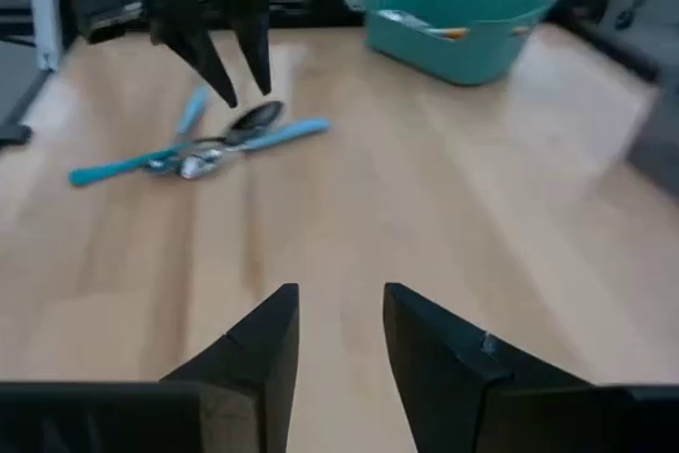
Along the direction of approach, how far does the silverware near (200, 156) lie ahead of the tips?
Looks like 26.7 centimeters.
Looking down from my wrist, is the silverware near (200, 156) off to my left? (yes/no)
yes
